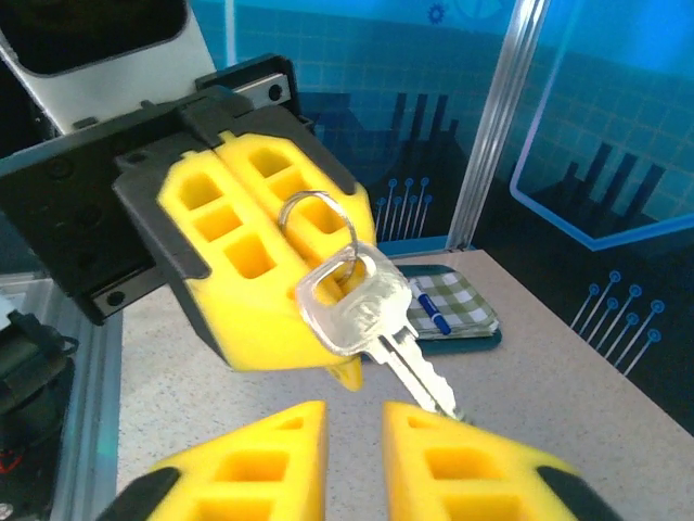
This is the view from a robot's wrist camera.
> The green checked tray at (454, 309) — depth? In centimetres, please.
72.2 centimetres or so.
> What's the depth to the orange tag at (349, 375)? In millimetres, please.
It's roughly 115 millimetres from the lens.
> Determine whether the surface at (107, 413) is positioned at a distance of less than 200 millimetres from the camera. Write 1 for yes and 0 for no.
0
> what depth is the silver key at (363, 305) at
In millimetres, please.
Maybe 91 millimetres.
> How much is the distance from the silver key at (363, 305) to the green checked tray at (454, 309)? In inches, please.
Around 25.9 inches.
